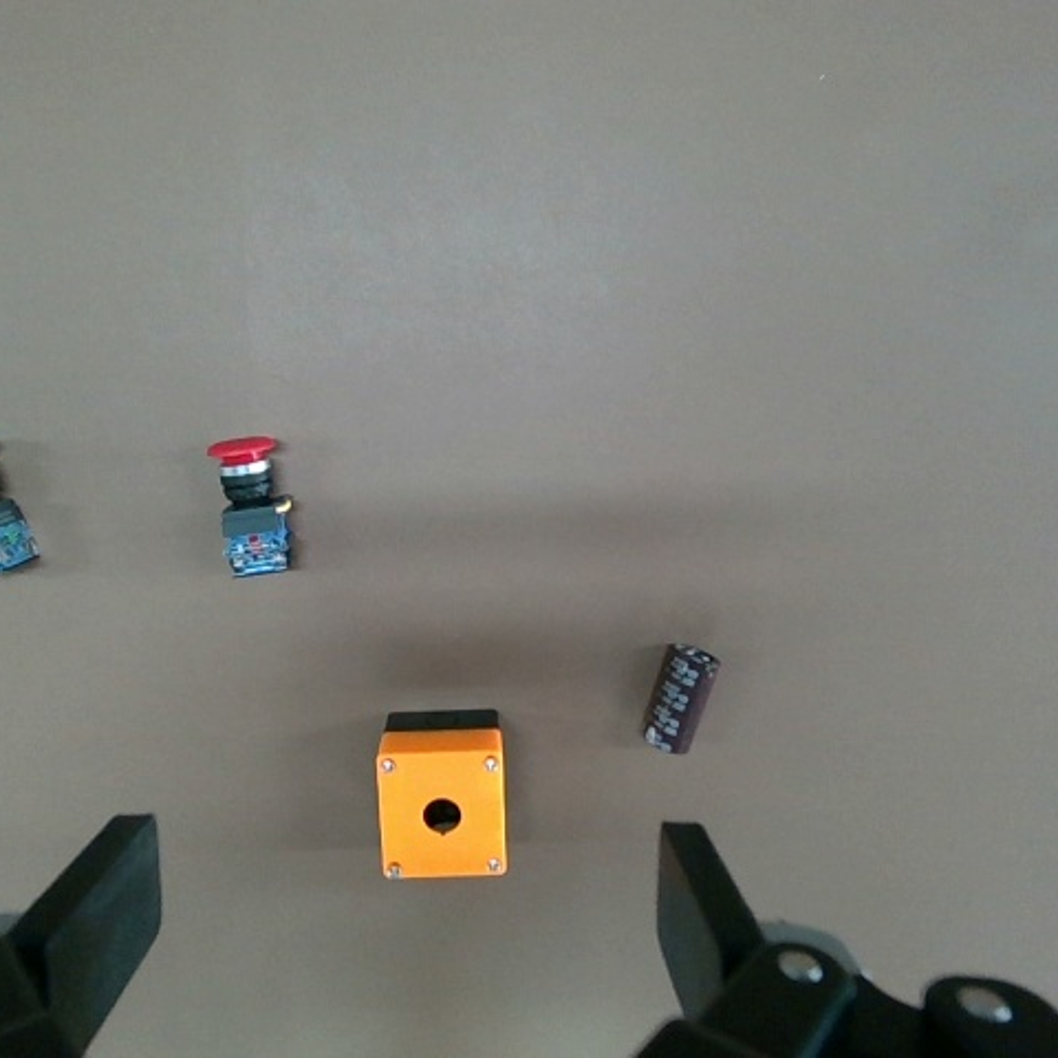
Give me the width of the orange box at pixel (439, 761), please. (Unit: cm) 7.1
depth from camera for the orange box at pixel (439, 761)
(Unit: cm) 48.4
